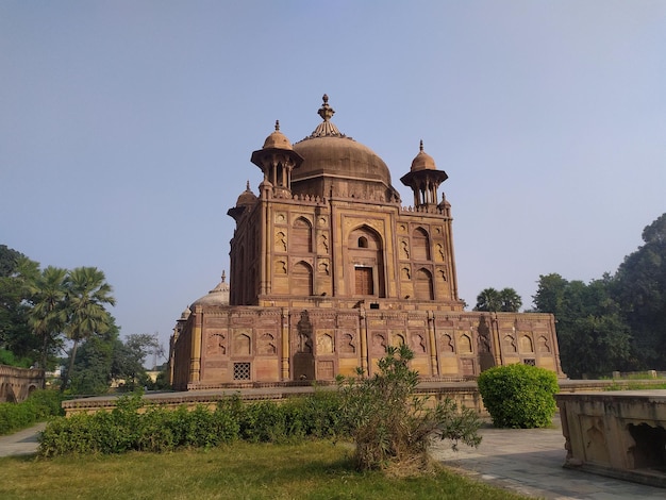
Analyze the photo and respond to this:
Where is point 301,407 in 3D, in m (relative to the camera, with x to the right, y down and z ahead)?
(-0.74, 3.74, 11.49)

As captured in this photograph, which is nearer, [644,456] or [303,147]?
[644,456]

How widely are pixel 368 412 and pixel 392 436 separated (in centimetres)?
58

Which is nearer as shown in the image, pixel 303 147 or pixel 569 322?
pixel 303 147

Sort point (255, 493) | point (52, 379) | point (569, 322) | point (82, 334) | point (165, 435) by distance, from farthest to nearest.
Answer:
point (52, 379), point (569, 322), point (82, 334), point (165, 435), point (255, 493)

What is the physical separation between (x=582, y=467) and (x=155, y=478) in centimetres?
658

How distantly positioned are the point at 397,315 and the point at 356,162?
13.0 meters

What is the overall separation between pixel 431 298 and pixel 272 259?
32.4 ft

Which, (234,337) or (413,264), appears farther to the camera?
(413,264)

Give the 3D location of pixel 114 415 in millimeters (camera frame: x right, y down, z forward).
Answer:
(-4751, 3595, 10555)

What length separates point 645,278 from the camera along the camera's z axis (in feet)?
149

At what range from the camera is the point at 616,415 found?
22.9 feet

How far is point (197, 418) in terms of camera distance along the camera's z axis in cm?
1066

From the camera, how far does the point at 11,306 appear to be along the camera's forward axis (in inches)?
1553

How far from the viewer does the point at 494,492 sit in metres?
6.20

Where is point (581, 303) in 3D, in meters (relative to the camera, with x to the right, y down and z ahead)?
(23.29, 5.04, 45.53)

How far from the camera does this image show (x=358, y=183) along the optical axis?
3234cm

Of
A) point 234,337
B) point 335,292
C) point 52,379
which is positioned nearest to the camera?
point 234,337

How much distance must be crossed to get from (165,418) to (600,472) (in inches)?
326

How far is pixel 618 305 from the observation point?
4462 cm

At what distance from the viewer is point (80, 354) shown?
55.1m

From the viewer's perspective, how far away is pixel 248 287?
96.7 ft

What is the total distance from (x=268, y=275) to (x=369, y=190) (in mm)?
10229
